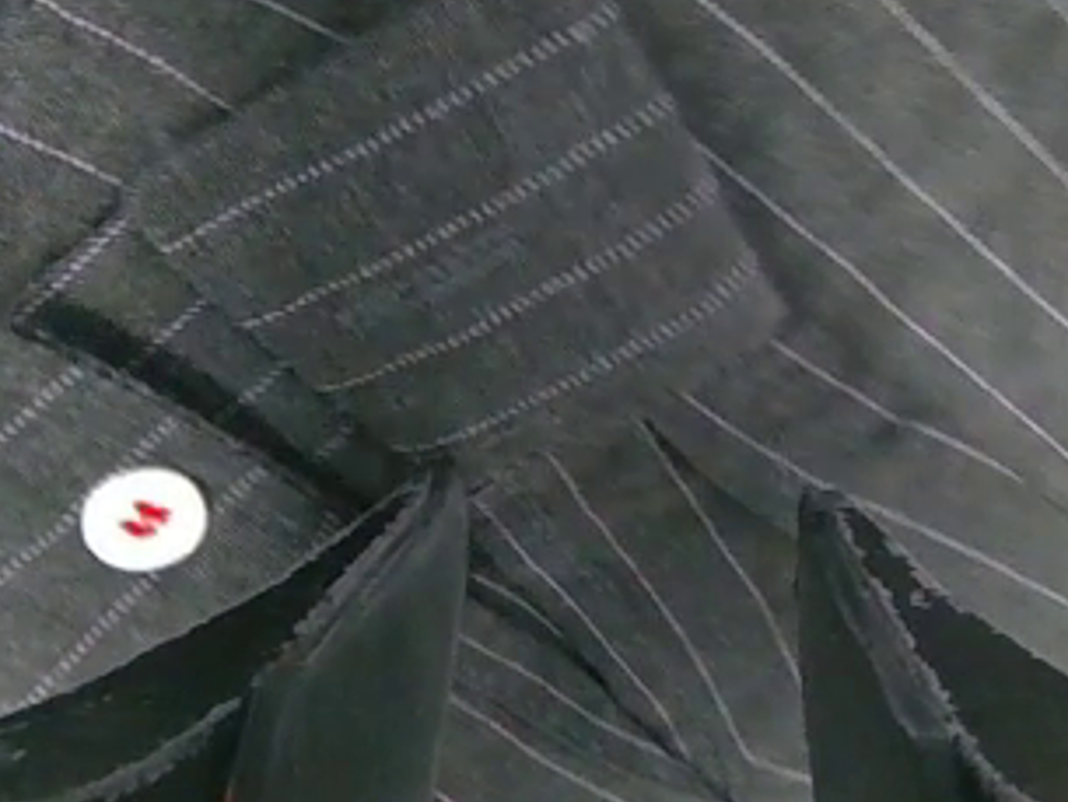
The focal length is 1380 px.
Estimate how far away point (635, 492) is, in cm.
16.2
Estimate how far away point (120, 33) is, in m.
0.124
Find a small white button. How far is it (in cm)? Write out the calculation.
Location: (141, 520)
Opposite edges: (78, 520), (208, 520)
Size in the image = 208 - 78 = 130 px
Real size ≈ 1.2 cm
Depth = focal length * real size / size in the image = 1380 * 1.2 / 130 = 12.7 cm
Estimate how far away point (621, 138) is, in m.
0.134
